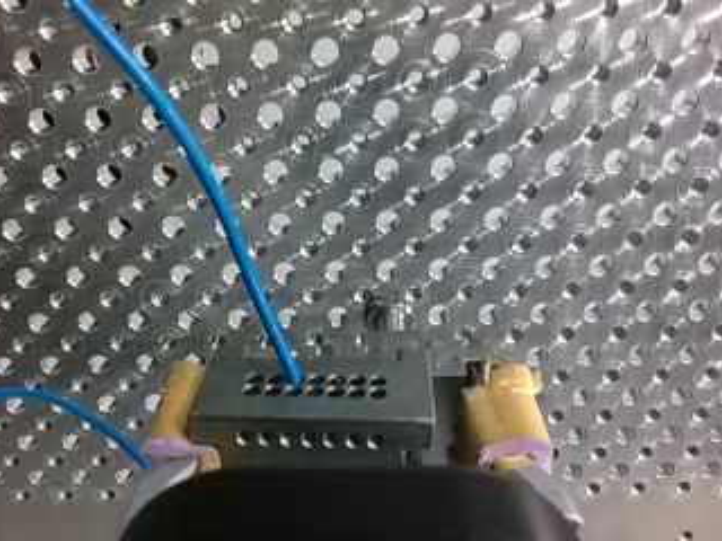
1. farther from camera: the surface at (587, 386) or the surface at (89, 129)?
the surface at (587, 386)
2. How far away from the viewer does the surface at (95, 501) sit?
312 mm
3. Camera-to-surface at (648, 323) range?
271 mm
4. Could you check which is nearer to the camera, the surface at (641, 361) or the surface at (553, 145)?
the surface at (553, 145)
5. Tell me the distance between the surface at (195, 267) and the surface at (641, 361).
183 mm
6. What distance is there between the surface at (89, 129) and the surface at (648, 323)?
223 mm
